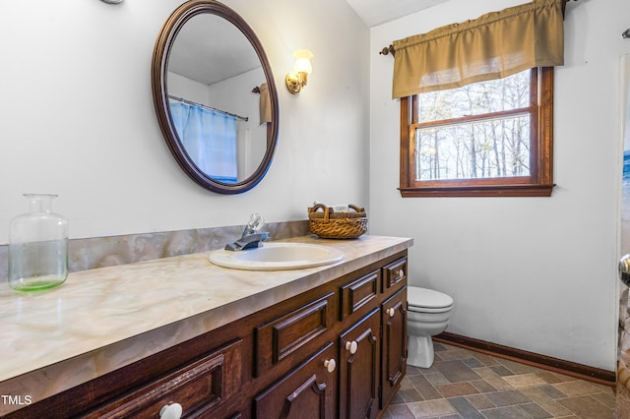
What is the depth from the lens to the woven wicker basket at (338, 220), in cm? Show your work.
Opposite edges: (308, 220), (367, 222)
True span parallel to the image plane ≈ 32.3 cm
Apparent span = √((367 - 308)² + (222 - 220)²) = 59 px
Focal length ≈ 300 px
Depth = focal length × true span / apparent span = 300 × 32.3 / 59 = 164.2 cm
